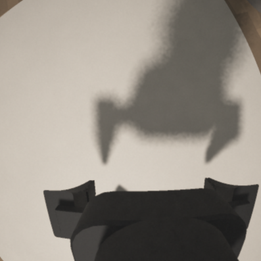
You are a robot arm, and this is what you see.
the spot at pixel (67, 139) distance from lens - 16.8 centimeters
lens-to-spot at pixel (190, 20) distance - 14.9 centimeters
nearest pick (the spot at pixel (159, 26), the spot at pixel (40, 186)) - The spot at pixel (159, 26)
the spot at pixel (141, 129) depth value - 16.3 centimeters
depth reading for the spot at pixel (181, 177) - 16.7 centimeters
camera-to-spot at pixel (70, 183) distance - 17.3 centimeters
